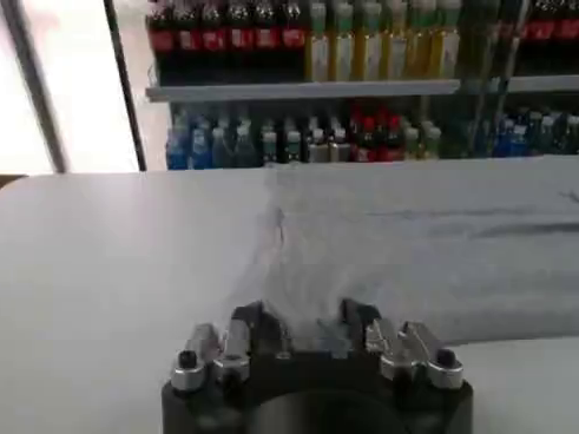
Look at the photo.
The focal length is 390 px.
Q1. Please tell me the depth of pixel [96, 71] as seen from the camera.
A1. Maybe 166.6 centimetres.

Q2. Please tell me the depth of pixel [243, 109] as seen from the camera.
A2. Maybe 116.2 centimetres.

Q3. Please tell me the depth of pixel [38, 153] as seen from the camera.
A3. Maybe 184.5 centimetres.

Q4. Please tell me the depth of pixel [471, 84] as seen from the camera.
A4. Maybe 107.9 centimetres.

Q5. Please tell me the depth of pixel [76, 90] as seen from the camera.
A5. Maybe 170.1 centimetres.

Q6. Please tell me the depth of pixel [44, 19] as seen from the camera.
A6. Maybe 155.3 centimetres.

